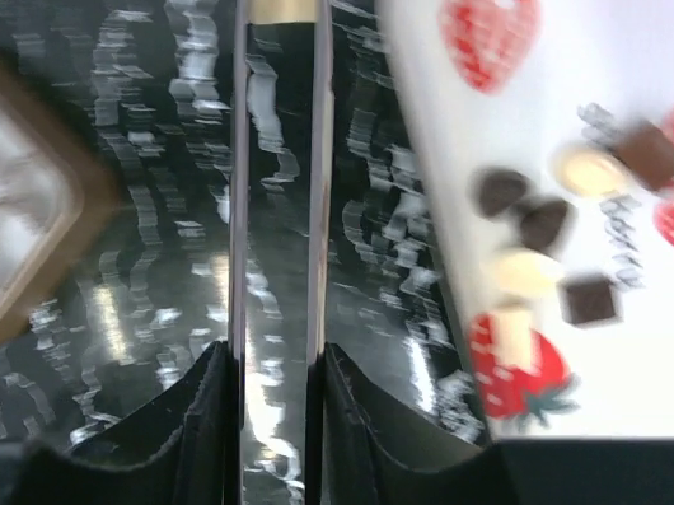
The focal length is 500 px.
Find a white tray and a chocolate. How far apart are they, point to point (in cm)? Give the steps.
White tray: at (604, 50), depth: about 27.2 cm
Chocolate: at (588, 302), depth: about 29.9 cm
Difference in the image plane: about 14.0 cm
Depth difference = 29.9 - 27.2 = 2.7 cm
Straight-line distance = sqrt(difference in the image plane^2 + depth difference^2) = sqrt(14.0^2 + 2.7^2) = 14.3 cm
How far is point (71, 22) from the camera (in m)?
0.348
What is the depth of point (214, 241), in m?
0.357
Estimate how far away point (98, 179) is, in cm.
34.8
